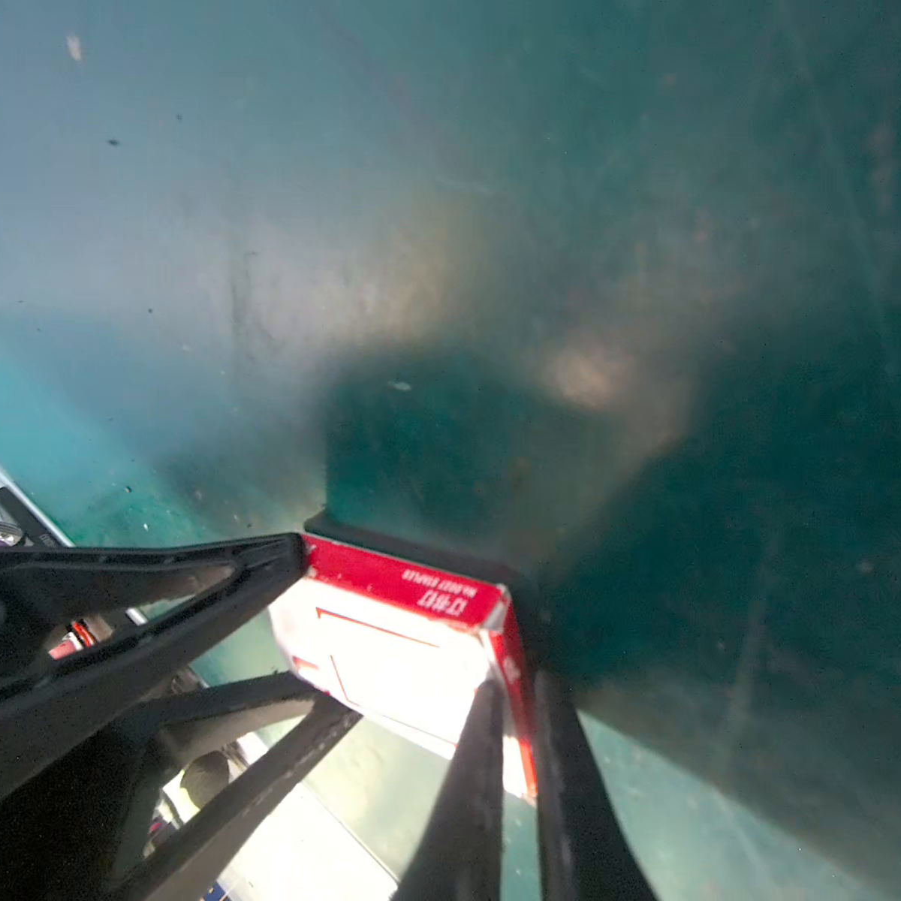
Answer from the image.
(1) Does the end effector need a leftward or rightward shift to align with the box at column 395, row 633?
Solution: Left, no doubt.
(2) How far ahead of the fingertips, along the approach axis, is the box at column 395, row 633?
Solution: Approximately 8 mm.
